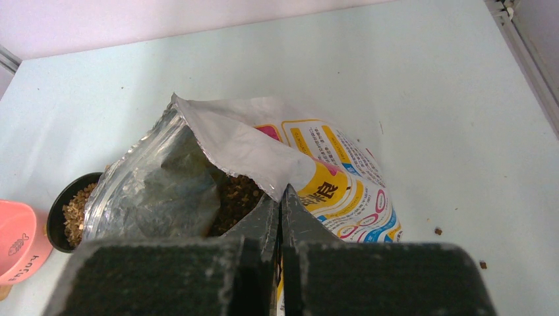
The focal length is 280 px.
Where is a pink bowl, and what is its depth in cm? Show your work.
Location: (26, 247)
Edge pixels: (26, 205), (26, 278)
Apparent size = 278 - 205 = 73 px
Actual size ≈ 11.5 cm
Distance = focal length · actual size / apparent size = 280 · 11.5 / 73 = 44.1 cm
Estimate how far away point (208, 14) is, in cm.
63.0
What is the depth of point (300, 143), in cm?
19.1
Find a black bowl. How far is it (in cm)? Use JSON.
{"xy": [55, 222], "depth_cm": 44.3}
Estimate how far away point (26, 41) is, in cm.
69.4
